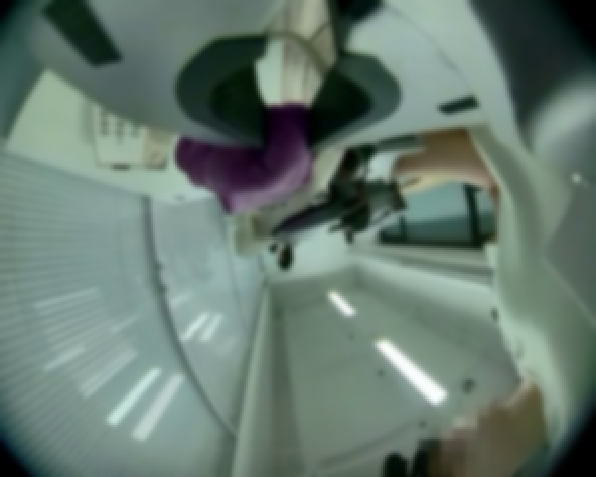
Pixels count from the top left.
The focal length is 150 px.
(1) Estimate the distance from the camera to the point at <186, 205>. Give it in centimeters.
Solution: Roughly 87.9 cm.
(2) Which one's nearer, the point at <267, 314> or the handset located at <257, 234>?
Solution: Going with the handset located at <257, 234>.
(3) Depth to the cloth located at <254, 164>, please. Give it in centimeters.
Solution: The cloth located at <254, 164> sits about 9.2 cm away.
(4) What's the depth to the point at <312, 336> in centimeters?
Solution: Maybe 333.1 cm.
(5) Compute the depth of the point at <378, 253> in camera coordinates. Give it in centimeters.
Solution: It's 391.6 cm away.
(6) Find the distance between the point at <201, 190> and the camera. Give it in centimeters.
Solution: Its depth is about 64.4 cm.
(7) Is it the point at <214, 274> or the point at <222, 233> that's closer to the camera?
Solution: The nearer one is the point at <214, 274>.
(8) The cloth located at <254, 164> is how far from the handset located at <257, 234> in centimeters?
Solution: Straight line: 10.8 cm.
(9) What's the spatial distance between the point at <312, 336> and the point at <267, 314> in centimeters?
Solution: Estimated: 119.1 cm.
